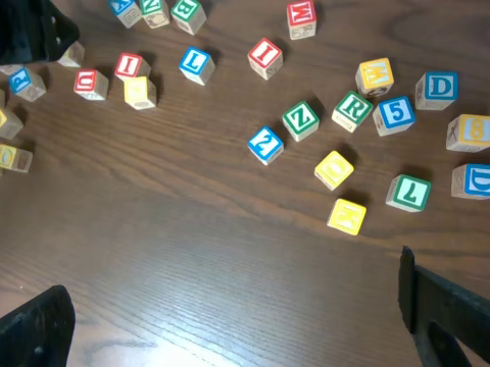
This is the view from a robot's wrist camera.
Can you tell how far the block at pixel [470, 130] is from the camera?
32.9 cm

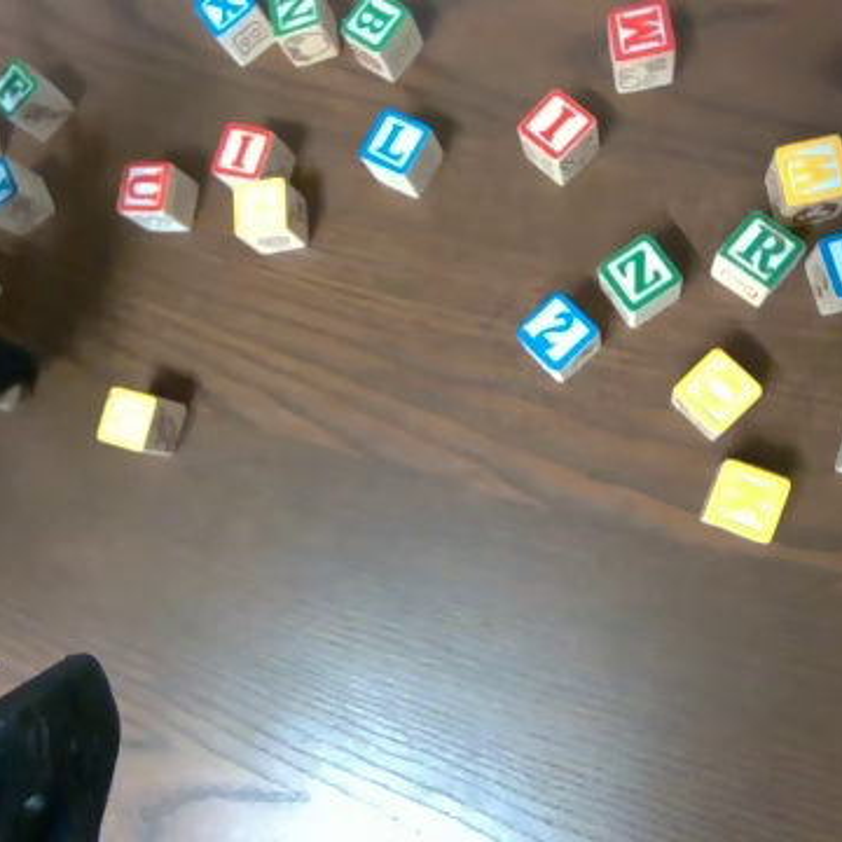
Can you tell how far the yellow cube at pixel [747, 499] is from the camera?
33.9 cm

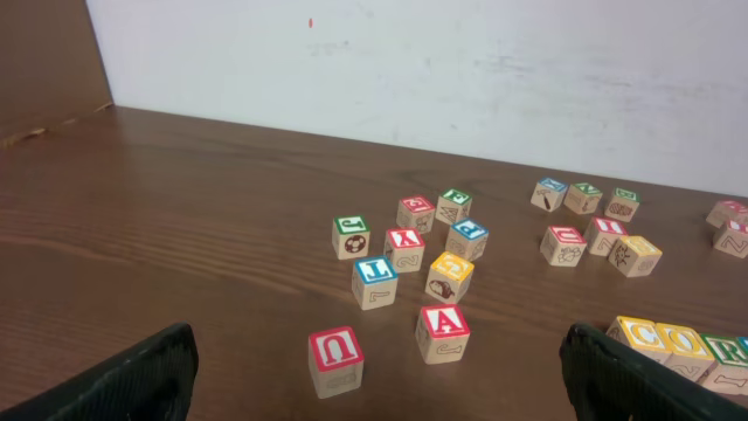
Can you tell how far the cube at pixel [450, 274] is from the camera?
32.2 cm

